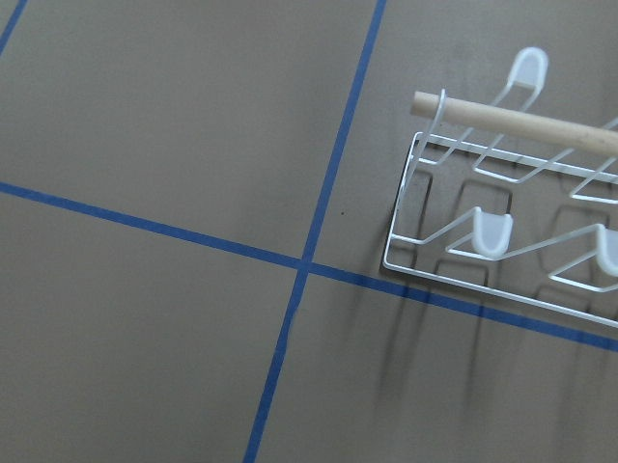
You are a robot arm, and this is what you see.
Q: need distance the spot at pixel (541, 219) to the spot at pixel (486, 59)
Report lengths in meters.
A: 0.171 metres
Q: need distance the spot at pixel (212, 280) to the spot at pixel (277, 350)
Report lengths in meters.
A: 0.087 metres
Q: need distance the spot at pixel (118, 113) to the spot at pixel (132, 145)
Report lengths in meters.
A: 0.041 metres
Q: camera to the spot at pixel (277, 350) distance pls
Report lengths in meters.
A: 0.388 metres
